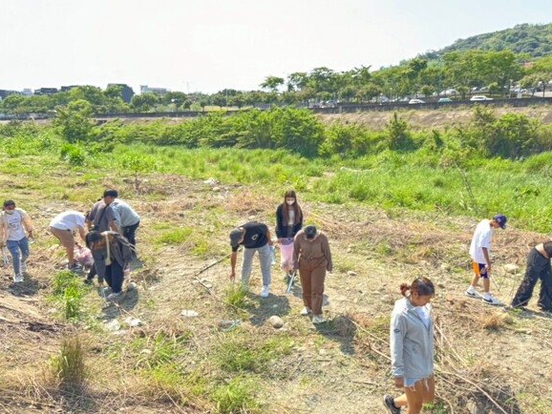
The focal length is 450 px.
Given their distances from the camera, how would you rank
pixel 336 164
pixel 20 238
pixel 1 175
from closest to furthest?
pixel 20 238 → pixel 1 175 → pixel 336 164

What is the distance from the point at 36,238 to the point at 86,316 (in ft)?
12.0

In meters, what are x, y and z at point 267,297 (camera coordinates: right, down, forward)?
(-0.10, 1.20, 6.04)

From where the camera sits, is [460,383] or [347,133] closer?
[460,383]

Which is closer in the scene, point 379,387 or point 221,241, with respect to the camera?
point 379,387

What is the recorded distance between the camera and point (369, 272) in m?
7.16

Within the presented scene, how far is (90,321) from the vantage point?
559cm

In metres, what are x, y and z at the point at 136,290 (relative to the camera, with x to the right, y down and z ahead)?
(-1.95, 1.17, 6.43)

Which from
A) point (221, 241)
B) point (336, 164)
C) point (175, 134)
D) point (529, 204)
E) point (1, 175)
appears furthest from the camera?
point (175, 134)

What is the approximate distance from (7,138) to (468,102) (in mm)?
32058

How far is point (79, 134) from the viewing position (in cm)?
3070

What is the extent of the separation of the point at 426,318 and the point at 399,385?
20.4 inches

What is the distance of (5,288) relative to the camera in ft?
20.8

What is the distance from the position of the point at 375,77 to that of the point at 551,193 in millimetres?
36682

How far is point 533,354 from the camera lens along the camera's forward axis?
462 centimetres

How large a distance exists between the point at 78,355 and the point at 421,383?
279 centimetres

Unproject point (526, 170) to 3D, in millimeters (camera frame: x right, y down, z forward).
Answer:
(9939, -1459, 17446)

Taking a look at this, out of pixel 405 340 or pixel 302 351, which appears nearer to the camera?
pixel 405 340

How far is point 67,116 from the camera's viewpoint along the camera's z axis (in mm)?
31132

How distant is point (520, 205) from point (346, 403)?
9.15 metres

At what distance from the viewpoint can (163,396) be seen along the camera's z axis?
13.1 ft

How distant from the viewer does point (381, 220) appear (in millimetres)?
10456

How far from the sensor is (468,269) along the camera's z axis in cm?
734
